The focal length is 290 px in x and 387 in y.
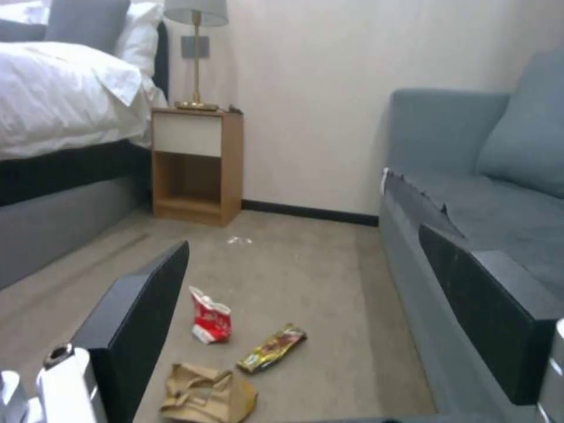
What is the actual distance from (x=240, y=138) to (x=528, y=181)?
1.293 metres

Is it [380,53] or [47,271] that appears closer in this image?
[47,271]

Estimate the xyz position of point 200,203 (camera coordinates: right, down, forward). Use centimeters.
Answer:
(-44.3, -1.8, 157.9)

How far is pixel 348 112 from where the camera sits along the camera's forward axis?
1604mm

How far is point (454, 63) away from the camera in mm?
1467

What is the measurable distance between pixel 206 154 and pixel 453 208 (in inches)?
44.10

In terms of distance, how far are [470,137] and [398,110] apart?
0.338 m

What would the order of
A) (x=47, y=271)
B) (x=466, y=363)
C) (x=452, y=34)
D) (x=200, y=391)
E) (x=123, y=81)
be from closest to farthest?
(x=466, y=363) < (x=200, y=391) < (x=47, y=271) < (x=123, y=81) < (x=452, y=34)

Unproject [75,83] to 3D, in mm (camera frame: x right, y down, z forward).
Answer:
(-758, -345, 1058)

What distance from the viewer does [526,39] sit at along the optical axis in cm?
139.4

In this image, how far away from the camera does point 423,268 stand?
0.678 metres

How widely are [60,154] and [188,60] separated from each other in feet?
2.855

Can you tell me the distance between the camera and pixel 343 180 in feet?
5.474

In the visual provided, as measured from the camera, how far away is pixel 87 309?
830mm

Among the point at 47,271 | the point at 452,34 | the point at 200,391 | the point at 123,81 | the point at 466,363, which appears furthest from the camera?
the point at 452,34

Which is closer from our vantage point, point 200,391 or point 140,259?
point 200,391

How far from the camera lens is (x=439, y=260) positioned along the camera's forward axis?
0.359ft

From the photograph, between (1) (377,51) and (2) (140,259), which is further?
(1) (377,51)

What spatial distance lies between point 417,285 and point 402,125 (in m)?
0.866

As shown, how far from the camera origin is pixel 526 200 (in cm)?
76.4

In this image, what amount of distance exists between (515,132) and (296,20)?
3.588ft

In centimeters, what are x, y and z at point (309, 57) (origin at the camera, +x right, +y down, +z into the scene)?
(15.6, -62.5, 159.5)

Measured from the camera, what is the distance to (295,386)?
63.9 cm
